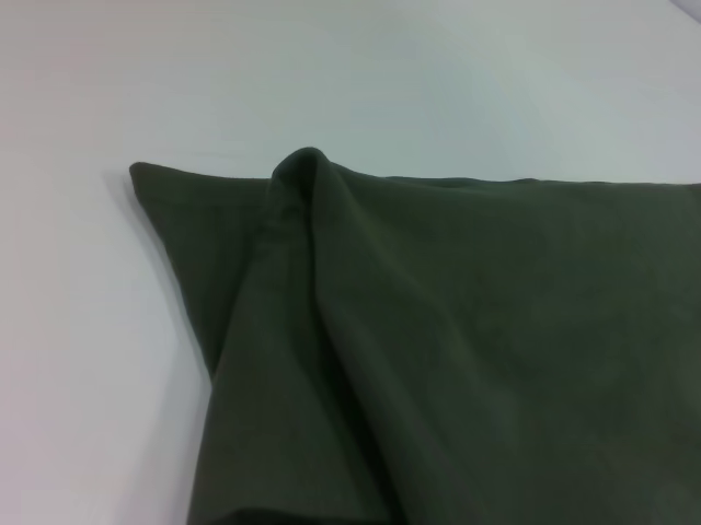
Estimate the real-world distance between point <567, 415> and point <675, 272>. Answer in a sentence.
They're about 16.8 centimetres apart.
What distance is point <221, 399> from the camera at? Tell me briefly.
21.9 centimetres from the camera.
Please estimate how far point <556, 170> lies from point <221, 399>. Tell me briefly.
Best guess: 30.7 centimetres.
If I'm looking through this camera, how far away is point <567, 415>? Tell me briefly.
27.3 centimetres.
Farther one, point <393, 155> or point <537, 440>? Tell me briefly.
Point <393, 155>, I'd say.
